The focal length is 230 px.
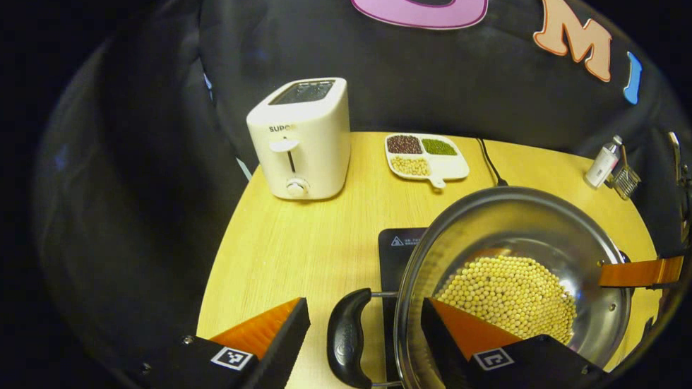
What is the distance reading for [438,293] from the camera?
0.18m

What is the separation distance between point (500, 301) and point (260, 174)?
0.43 meters

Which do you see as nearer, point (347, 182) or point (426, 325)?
point (426, 325)

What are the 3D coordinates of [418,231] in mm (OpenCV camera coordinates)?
(85, 49, 253)

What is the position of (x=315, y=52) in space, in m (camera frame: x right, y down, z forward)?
(-0.070, -0.338, 0.383)

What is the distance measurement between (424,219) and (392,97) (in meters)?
0.32

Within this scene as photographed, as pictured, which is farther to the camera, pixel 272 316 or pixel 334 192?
pixel 334 192

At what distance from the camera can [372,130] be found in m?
0.53

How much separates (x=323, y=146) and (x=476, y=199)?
0.20 metres

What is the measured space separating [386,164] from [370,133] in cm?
13.7

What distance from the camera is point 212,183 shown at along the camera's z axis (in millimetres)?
571

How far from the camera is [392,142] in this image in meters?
0.45

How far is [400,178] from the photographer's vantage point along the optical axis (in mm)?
386

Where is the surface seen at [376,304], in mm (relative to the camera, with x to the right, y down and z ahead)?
(30, 131, 209)

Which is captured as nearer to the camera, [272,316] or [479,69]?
[272,316]

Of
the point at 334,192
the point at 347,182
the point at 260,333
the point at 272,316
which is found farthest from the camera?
the point at 347,182

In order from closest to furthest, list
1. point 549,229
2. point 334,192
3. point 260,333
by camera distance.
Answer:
point 260,333, point 549,229, point 334,192

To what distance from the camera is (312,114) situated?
263mm

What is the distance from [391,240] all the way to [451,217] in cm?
9.9

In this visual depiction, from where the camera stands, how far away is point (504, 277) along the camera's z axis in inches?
7.02

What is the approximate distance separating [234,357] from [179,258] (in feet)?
1.88

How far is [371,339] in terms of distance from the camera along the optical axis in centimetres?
18.2

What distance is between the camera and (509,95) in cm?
37.5
